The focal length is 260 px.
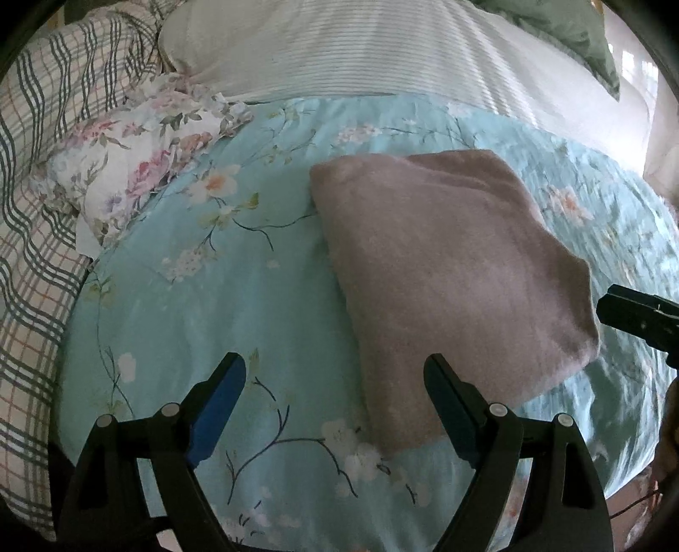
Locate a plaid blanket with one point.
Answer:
(38, 140)

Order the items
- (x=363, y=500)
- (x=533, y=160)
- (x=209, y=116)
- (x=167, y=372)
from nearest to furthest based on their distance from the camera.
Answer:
(x=363, y=500), (x=167, y=372), (x=533, y=160), (x=209, y=116)

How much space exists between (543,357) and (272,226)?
0.297 meters

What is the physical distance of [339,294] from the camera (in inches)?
9.04

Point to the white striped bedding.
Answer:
(382, 46)

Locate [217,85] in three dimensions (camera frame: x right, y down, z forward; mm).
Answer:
(-273, -470, 435)

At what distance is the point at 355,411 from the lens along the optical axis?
17.2 centimetres

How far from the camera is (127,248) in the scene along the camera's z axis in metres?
0.293

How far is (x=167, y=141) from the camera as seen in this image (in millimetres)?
350

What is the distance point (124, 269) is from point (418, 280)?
358 millimetres

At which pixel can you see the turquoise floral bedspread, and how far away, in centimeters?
(221,297), 23.8 centimeters

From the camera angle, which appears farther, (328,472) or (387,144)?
(387,144)

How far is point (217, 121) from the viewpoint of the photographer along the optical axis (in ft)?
1.390

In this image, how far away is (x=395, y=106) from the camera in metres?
0.414

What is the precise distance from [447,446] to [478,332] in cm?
8.5

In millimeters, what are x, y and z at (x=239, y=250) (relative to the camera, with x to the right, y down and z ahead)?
(-102, -39, 270)

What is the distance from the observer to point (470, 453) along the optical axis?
66 mm

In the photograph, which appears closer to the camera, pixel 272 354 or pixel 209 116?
pixel 272 354

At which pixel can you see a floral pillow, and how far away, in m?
(140,169), 0.323 m

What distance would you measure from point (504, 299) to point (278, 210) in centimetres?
25.7

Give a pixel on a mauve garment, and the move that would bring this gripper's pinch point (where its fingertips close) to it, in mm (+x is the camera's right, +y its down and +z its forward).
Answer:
(449,280), offset (84, -39, 48)

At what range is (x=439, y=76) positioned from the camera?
1.261 feet
